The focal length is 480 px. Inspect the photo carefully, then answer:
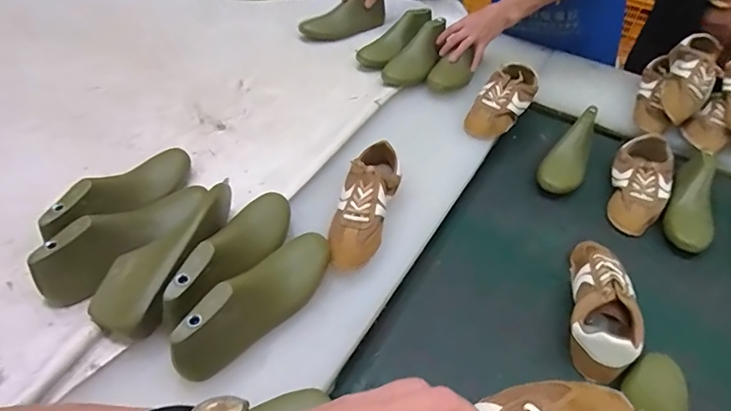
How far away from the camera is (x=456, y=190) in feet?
2.784

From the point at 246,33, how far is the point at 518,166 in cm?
83.2

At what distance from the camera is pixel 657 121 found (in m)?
1.006

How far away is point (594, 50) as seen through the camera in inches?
49.63

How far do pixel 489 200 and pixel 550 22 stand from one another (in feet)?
1.898

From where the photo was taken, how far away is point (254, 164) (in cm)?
83.6

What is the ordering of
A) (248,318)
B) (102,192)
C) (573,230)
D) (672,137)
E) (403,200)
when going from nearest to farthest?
(248,318), (102,192), (403,200), (573,230), (672,137)

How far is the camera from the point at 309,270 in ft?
2.124

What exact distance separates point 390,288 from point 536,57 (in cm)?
84.0

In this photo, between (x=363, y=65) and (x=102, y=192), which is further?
(x=363, y=65)

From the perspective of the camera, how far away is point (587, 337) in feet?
2.107

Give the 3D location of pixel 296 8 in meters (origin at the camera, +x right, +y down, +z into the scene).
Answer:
(-0.194, -0.553, 1.334)

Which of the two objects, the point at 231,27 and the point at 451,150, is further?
the point at 231,27

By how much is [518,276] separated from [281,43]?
844mm

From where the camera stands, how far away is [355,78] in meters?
1.064

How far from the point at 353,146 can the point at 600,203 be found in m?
0.493

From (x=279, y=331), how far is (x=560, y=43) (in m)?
1.033

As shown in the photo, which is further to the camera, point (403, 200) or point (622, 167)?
point (622, 167)

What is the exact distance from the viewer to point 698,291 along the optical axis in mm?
788

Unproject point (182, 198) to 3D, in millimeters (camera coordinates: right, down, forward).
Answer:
(-284, -11, 740)

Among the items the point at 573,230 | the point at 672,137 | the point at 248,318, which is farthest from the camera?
the point at 672,137

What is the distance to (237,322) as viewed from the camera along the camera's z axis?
1.830ft

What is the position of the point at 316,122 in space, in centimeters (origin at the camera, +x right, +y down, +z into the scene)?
(-9.6, -16.3, 92.9)
